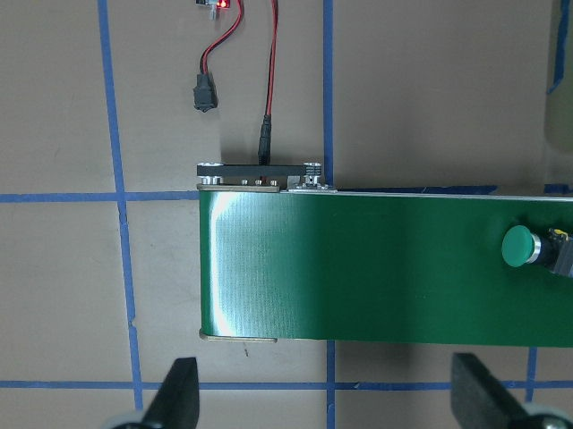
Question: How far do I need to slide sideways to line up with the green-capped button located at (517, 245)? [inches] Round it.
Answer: Roughly 8 in to the right.

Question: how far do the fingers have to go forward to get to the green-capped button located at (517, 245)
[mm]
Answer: Looks like 227 mm.

